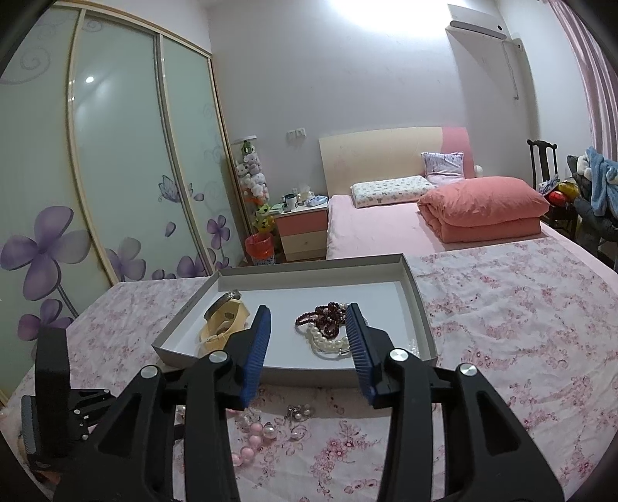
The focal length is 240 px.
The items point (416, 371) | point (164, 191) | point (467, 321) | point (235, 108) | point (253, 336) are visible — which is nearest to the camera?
point (416, 371)

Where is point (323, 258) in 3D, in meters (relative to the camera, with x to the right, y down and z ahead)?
(0.124, 0.064, 2.077)

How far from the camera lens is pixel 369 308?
0.296 metres

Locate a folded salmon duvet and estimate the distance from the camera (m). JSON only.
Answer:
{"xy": [483, 209], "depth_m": 0.875}

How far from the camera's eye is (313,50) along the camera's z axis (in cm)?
163.2

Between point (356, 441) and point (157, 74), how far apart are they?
198.8cm

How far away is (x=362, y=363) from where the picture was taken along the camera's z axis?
0.266ft

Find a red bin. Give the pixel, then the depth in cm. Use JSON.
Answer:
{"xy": [259, 249], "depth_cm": 200.7}

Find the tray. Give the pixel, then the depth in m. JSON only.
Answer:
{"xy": [419, 305], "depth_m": 0.246}

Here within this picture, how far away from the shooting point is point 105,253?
76.5 cm

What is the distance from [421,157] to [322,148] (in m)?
0.902

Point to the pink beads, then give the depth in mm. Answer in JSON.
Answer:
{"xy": [257, 430], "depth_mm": 161}

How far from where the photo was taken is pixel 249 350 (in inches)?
3.29

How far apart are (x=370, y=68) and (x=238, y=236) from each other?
2036 mm

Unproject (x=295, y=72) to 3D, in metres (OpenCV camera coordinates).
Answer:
(-0.121, -1.652, 1.750)

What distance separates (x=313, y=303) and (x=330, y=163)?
1901 mm

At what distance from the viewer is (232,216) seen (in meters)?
2.121

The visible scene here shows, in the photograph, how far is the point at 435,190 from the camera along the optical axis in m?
1.159

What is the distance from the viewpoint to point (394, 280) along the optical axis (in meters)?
0.337

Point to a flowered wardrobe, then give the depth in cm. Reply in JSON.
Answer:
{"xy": [116, 174], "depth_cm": 87.9}

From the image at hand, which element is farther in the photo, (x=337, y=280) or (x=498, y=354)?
(x=337, y=280)

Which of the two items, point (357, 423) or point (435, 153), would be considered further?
point (435, 153)

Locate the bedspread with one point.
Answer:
(521, 328)
